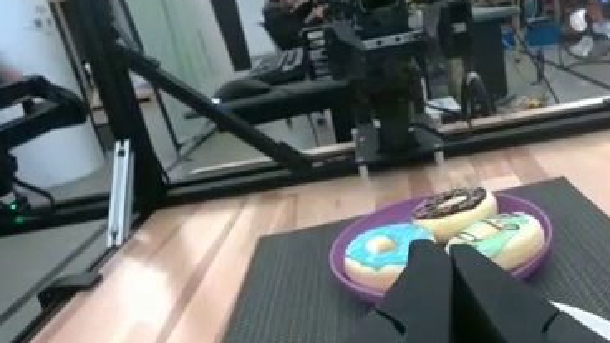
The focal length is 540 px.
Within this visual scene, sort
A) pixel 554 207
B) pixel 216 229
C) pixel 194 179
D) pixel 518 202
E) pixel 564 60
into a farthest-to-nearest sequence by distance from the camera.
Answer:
pixel 564 60 > pixel 194 179 > pixel 216 229 > pixel 554 207 > pixel 518 202

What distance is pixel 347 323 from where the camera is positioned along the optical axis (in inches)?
16.87

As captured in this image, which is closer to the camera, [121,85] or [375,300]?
[375,300]

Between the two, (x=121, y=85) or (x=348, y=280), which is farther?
(x=121, y=85)

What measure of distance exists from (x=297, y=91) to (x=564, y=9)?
312.1 centimetres

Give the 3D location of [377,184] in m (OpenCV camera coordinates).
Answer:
(0.097, 0.018, 0.713)

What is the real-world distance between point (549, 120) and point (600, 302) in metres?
0.468

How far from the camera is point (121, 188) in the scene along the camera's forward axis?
755 millimetres

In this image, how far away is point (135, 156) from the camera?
79.5 centimetres

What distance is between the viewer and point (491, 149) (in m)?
0.739

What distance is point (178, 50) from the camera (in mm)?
3271

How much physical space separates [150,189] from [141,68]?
0.169m

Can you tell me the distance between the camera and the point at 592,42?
3.563 m

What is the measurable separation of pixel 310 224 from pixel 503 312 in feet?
1.861

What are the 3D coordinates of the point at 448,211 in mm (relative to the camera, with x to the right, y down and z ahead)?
(130, 36, 476)

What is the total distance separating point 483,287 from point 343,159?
2.335 feet

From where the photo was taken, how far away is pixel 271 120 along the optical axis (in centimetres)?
122.0

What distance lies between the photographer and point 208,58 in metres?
3.521

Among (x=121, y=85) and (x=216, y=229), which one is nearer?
(x=216, y=229)

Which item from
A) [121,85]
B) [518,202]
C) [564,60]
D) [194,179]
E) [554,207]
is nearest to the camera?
[518,202]

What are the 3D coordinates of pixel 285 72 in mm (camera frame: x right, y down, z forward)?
(-39, -228, 1271)

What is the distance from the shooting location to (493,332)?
6.8 cm

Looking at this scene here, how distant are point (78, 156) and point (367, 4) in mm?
3335
